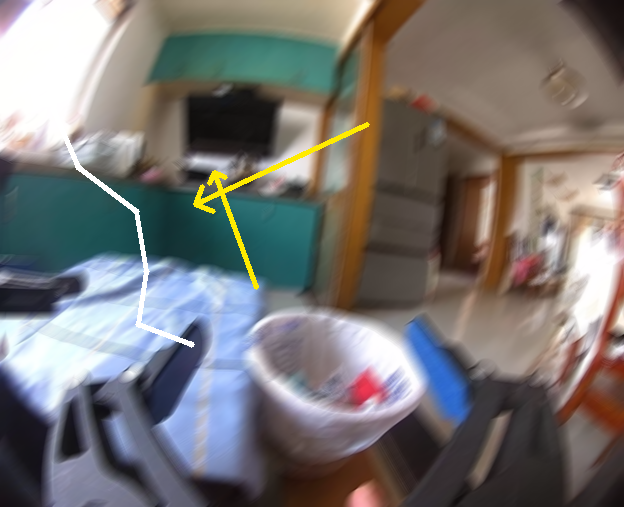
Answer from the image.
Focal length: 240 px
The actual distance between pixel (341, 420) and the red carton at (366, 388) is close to 0.15 meters.
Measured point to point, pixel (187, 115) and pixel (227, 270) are 1.48 meters apart.
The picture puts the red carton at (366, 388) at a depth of 0.35 meters.
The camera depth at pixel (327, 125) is 2.07 meters.
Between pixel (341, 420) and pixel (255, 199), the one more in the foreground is pixel (341, 420).
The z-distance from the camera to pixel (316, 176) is 2.24 meters.
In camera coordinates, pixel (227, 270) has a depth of 1.86 meters.
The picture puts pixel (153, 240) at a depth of 1.56 meters.
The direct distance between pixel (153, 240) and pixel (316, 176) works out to 1.57 meters.
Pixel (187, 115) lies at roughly 1.74 meters from the camera.
